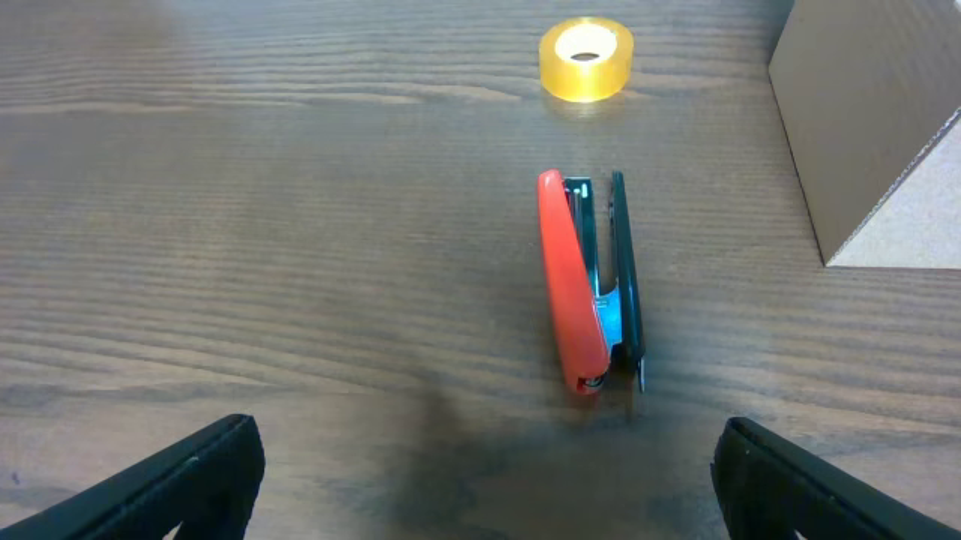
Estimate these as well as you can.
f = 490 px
> If a function returns true when its first argument is nearer the camera, does `check(the tape roll, the stapler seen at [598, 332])` return true?
no
> With a depth crop keeping only points farther than some threshold, which of the stapler or the tape roll could be kept while the other is removed?
the tape roll
